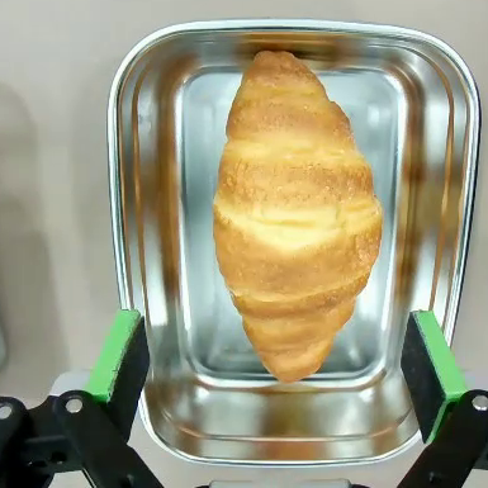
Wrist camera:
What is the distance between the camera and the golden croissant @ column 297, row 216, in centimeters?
Around 16.0 cm.
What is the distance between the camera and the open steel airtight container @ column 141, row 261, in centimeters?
Around 17.1 cm.
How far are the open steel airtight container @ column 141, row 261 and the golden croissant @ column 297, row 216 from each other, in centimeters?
Around 6.3 cm.
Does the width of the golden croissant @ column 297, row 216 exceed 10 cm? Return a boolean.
False
